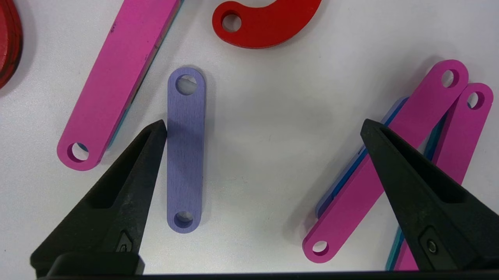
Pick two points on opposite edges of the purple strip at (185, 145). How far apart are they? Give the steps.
Physical span ≈ 8.8 cm
Endpoints: (184, 233), (187, 67)
Apparent span = √((187 − 184)² + (233 − 67)²) = 166 px
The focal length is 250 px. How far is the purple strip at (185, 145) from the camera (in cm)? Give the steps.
Distance = focal length × physical span ÷ apparent span = 250 × 8.8 ÷ 166 = 13.3 cm
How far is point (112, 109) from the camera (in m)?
0.117
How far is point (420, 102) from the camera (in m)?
0.130
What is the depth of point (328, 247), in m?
0.142
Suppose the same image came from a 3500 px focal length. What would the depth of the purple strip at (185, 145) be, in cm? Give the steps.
Distance = focal length × physical span ÷ apparent span = 3500 × 8.8 ÷ 166 = 185.5 cm
